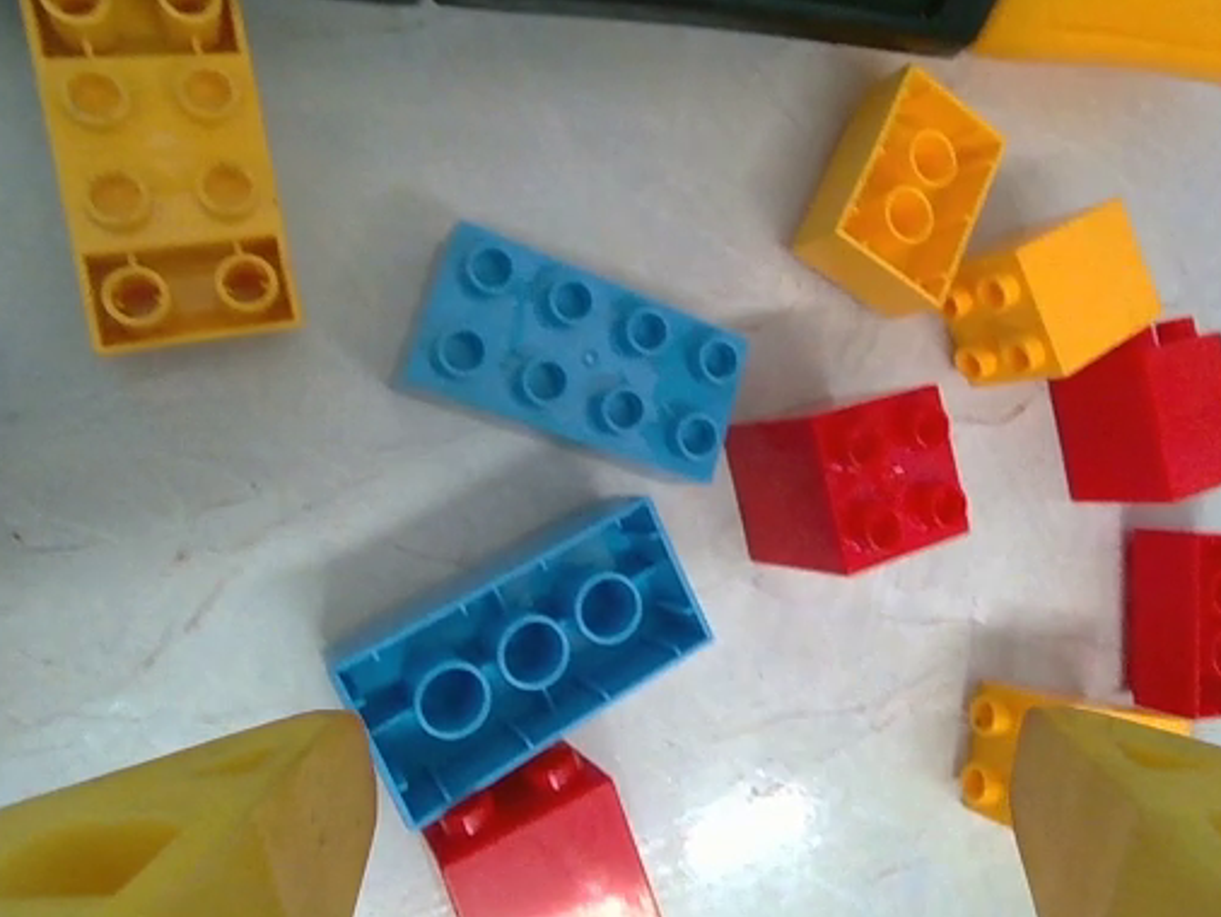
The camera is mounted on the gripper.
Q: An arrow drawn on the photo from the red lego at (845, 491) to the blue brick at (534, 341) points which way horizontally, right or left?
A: left
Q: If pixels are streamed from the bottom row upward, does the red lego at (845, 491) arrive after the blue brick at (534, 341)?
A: no
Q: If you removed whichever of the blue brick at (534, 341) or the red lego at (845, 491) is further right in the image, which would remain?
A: the blue brick
